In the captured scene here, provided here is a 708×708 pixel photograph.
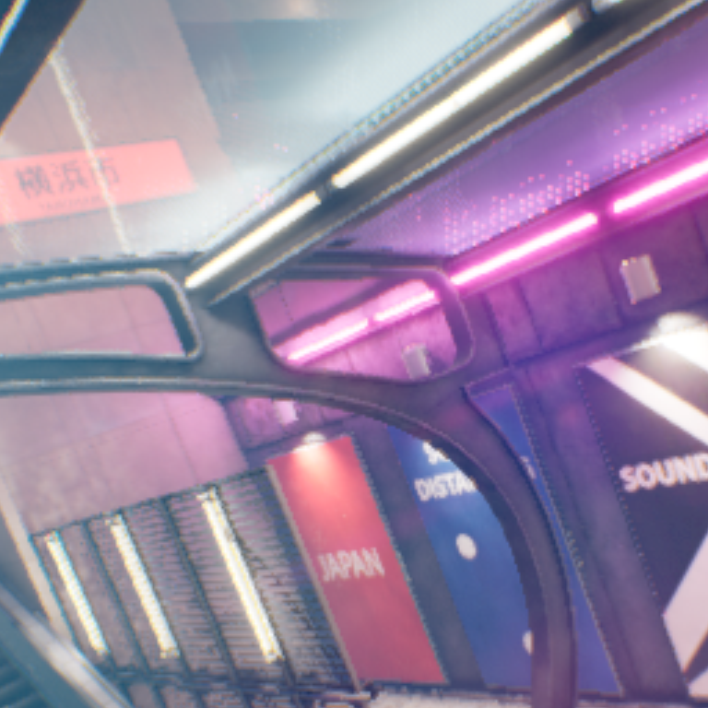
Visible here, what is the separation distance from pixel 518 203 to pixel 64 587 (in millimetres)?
9292

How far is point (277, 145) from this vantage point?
2273 centimetres

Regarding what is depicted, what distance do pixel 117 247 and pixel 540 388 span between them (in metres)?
8.69

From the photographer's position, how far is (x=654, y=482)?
9732mm

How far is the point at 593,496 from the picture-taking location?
10.6 meters

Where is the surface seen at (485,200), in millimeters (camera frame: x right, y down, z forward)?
(1627, -1774, 10805)

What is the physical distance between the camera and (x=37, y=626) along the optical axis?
1366cm

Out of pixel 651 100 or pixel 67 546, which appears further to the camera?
pixel 67 546

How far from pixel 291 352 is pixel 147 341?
3235mm

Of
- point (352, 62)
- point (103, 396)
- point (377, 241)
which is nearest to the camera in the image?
point (377, 241)

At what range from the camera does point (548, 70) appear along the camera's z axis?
505 centimetres

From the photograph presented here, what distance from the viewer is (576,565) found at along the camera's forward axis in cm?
1098

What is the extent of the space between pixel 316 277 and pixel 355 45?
1587 centimetres

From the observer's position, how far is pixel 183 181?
17.3 m

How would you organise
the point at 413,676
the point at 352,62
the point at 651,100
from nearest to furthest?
the point at 651,100 < the point at 413,676 < the point at 352,62

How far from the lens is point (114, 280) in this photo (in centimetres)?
772

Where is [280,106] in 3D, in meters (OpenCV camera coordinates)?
(-1.67, -5.94, 23.09)

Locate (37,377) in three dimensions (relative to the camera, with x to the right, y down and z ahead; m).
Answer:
(-2.43, 0.24, 7.21)

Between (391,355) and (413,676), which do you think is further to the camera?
(413,676)

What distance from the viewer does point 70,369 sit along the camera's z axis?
7.37 meters

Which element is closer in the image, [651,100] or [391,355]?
[651,100]

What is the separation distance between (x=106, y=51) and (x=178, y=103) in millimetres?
1462

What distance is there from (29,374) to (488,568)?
7295 millimetres
